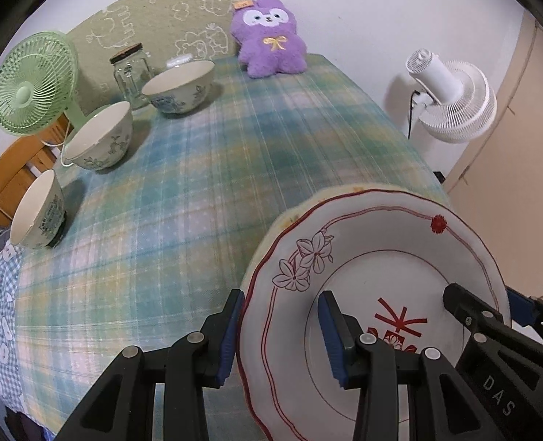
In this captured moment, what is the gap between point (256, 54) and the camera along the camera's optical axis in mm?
342

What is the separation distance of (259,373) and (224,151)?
0.245 meters

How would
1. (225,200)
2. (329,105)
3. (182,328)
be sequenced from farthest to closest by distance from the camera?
(329,105) → (225,200) → (182,328)

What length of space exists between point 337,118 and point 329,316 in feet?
0.947

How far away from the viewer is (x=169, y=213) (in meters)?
0.226

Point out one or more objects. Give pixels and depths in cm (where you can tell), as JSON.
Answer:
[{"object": "purple plush toy", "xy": [269, 37]}, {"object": "glass jar", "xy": [130, 72]}, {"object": "green fan", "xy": [34, 85]}, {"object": "green-blue plaid cloth", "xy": [205, 172], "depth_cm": 25.1}]

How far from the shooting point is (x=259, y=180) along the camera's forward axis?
0.238 meters

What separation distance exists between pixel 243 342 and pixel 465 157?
1.325 m

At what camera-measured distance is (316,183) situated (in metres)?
0.230

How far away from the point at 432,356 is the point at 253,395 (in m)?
0.077

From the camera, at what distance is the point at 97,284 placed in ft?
0.617

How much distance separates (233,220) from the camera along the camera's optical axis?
0.215 meters

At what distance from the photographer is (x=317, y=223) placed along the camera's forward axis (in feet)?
0.410

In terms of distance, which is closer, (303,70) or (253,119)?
(253,119)

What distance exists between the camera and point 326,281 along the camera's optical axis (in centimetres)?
12.6

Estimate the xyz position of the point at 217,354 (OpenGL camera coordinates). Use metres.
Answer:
(-0.020, -0.048, -0.069)

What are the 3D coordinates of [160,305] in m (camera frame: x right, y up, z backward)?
(-0.102, -0.075, -0.176)

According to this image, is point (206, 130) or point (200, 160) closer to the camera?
point (200, 160)
